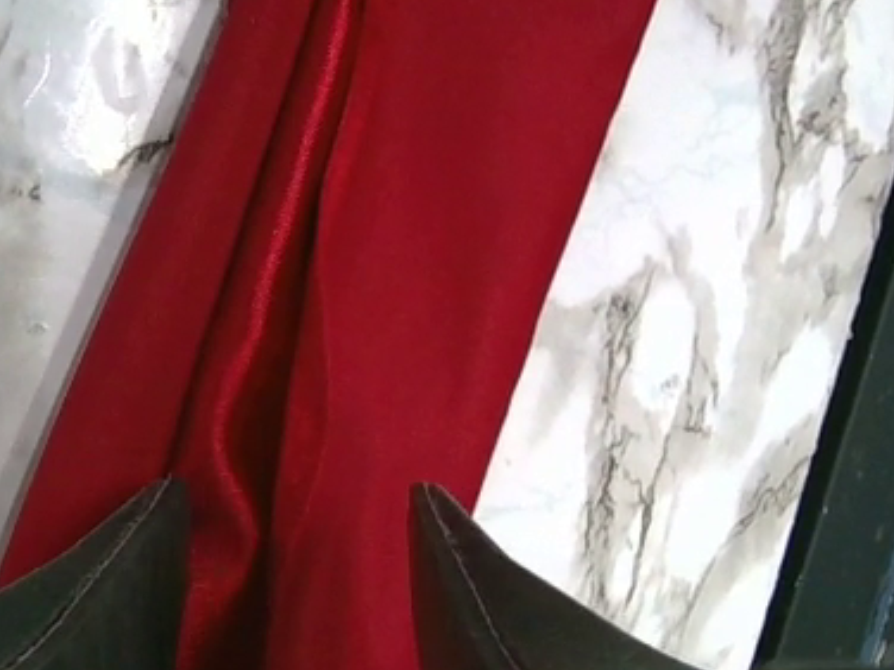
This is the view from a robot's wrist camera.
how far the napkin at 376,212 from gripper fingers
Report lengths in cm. approx 5.8 centimeters
